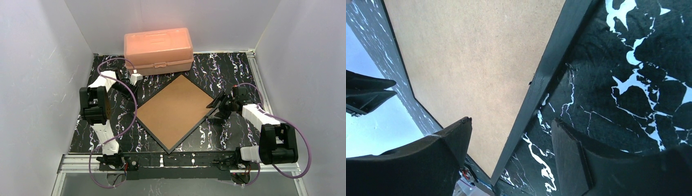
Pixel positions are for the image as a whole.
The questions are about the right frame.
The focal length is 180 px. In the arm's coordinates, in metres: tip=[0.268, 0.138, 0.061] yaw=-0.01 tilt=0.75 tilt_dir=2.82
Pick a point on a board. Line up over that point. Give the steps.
Board: at (476, 52)
Going straight down, the gripper lands at: (537, 98)
Gap right in the picture: about -0.085 m
Gap up in the picture: about 0.025 m
Picture right, in the arm's axes = (cos(yaw), sin(yaw)) = (cos(-0.01), sin(-0.01)) = (1.000, -0.010)
Picture up, in the arm's axes = (-sin(yaw), cos(yaw)) = (0.010, 1.000)
Move = gap right * picture right + gap up * picture up = -0.085 * (1.000, -0.010) + 0.025 * (0.010, 1.000) = (-0.085, 0.026) m
Goal = tip + move = (0.268, 0.138) + (-0.085, 0.026) = (0.183, 0.164) m
Length of the move = sqrt((-0.085)^2 + 0.026^2) = 0.089 m
Lined up already (within 0.02 m)? 0.089 >= 0.02, so no
